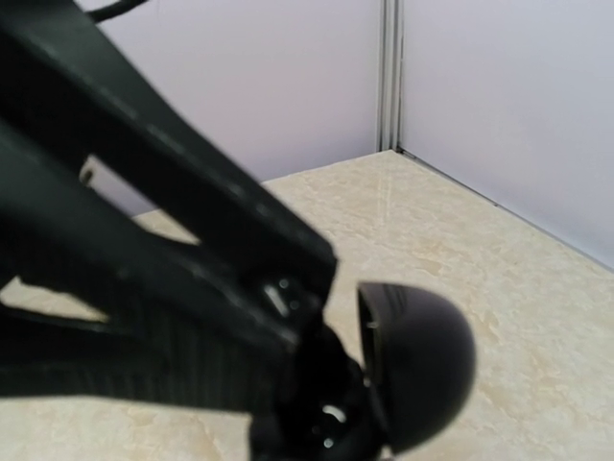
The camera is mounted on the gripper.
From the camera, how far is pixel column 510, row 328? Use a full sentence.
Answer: Pixel column 510, row 328 has a depth from the camera of 0.49 metres.
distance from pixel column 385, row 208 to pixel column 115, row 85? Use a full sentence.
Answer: Measured point to point, pixel column 385, row 208 and pixel column 115, row 85 are 0.66 metres apart.
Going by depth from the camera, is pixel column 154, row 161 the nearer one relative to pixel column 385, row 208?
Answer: Yes.
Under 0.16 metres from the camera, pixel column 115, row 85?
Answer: Yes.
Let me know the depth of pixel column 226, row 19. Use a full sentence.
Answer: The distance between the lens and pixel column 226, row 19 is 0.71 metres.
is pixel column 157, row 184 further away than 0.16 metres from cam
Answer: No.
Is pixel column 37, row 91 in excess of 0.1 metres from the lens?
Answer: No.
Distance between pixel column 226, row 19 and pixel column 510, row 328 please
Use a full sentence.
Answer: A straight line from pixel column 226, row 19 to pixel column 510, row 328 would be 0.59 metres long.
